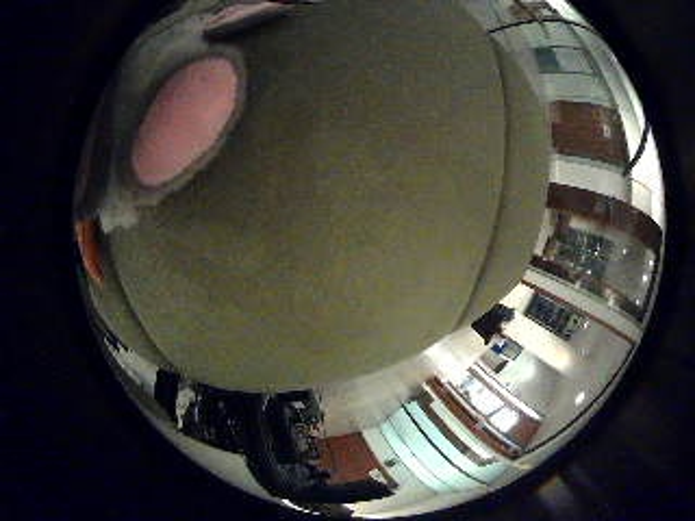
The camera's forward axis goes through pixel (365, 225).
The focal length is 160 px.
How distant is the spot at pixel (413, 103) from the spot at pixel (346, 354)?
Answer:
About 286 millimeters.
From this vantage point, how far off is the spot at pixel (283, 83)?
Answer:
About 79 millimeters.
What's the depth of the spot at pixel (261, 207) in this frame?
Answer:
About 97 millimeters.
the depth at the spot at pixel (394, 85)?
Answer:
About 109 millimeters.
The spot at pixel (346, 354) is how far from the camera?
Answer:
About 168 millimeters.
Find the distance between the spot at pixel (368, 341) and the camera.
Answer:
About 176 millimeters.
